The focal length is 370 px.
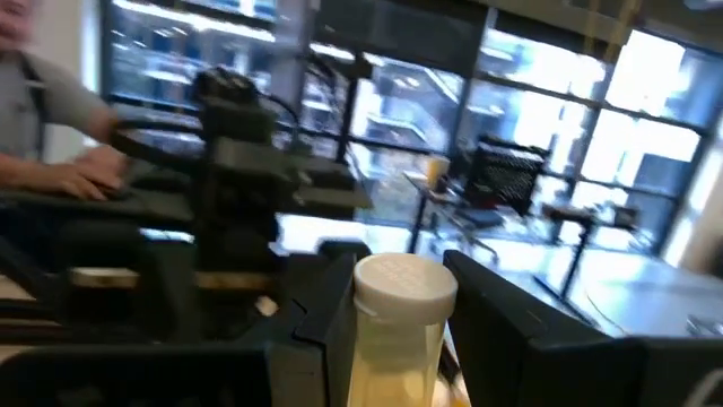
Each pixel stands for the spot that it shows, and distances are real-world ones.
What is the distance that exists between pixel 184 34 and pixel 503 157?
8.901 feet

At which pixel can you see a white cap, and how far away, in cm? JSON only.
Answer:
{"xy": [403, 284], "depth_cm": 8.1}

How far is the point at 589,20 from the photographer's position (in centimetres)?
345.3

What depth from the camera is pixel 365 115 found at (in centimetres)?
352.2

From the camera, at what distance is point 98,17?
2.814 meters

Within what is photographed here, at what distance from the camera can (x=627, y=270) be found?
3.827 metres

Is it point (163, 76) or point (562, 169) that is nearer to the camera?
point (163, 76)

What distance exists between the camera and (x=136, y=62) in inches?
118.64

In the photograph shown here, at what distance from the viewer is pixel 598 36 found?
3.518 metres

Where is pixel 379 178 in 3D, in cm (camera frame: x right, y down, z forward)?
(10.0, -26.1, 368.2)

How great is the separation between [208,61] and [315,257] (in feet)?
11.051

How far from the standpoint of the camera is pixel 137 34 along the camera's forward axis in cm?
294.9

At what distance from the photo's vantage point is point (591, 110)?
379.1 centimetres

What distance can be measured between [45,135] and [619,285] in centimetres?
418.7

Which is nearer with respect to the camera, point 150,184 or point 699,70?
point 150,184

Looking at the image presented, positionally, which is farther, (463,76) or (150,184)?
(463,76)

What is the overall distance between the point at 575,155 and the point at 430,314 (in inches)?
175.62

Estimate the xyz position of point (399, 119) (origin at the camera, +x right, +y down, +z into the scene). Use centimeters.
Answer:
(29.5, -82.7, 357.8)
